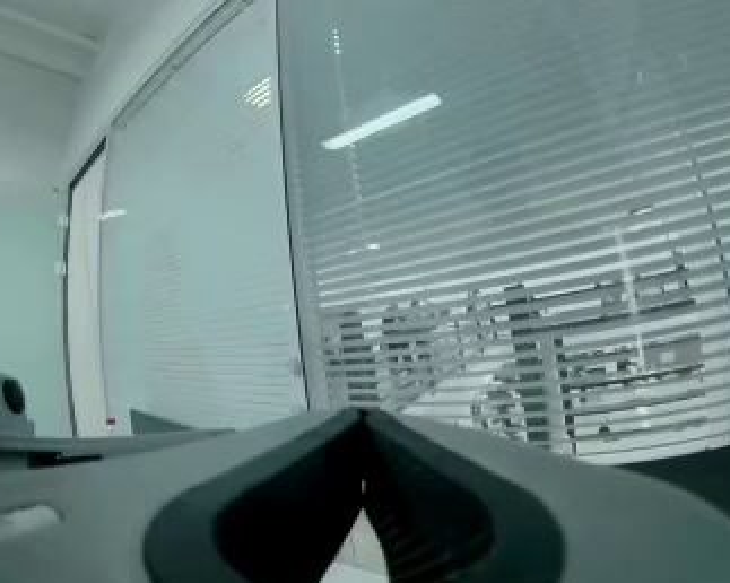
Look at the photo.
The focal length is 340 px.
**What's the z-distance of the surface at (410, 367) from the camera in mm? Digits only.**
565

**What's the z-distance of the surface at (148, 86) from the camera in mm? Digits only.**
1142

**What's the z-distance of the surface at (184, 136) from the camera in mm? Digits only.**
941

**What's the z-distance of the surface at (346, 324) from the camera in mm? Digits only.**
627

